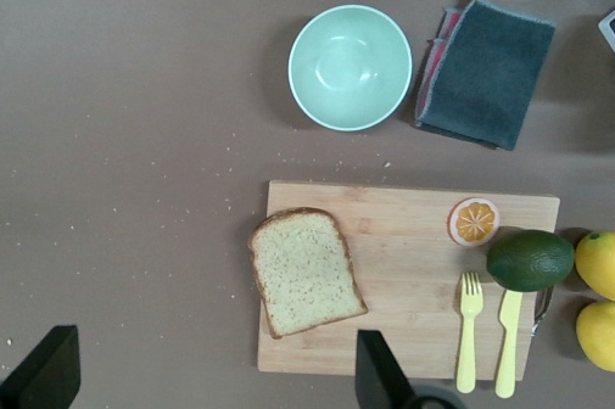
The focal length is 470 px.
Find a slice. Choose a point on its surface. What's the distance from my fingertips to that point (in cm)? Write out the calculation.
Where the fingertips would meet: pixel (221, 340), depth ≈ 16.4 cm
Slice: pixel (302, 263), depth ≈ 52.0 cm
Forward = object depth - fingertip depth = 52.0 - 16.4 = 35.6 cm
Right of the fingertips ≈ 6.6 cm
Down from the fingertips ≈ 4.5 cm
Distance = sqrt(forward^2 + right^2 + down^2) = sqrt(35.6^2 + 6.6^2 + 4.5^2) = 36.5 cm
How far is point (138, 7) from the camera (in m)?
0.492
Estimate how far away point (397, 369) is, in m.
0.121
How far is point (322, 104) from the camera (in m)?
0.489
